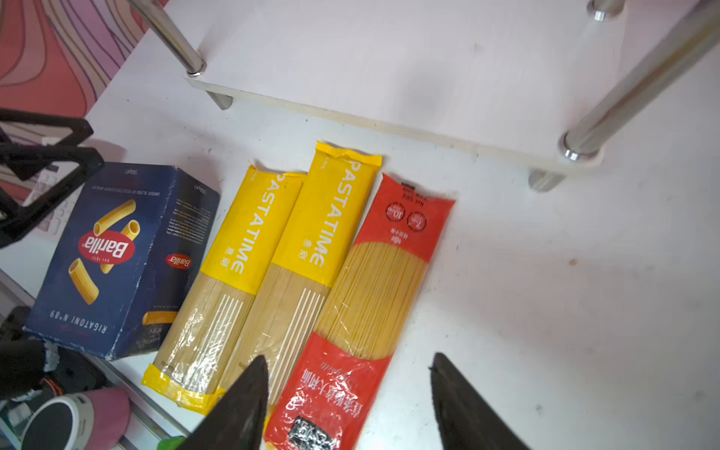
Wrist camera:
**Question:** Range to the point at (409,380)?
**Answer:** Approximately 25.2 cm

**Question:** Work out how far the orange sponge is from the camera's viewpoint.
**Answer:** Not in the image

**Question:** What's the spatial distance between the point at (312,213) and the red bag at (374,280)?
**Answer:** Approximately 10.3 cm

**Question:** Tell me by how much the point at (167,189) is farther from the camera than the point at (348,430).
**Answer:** Approximately 6.2 cm

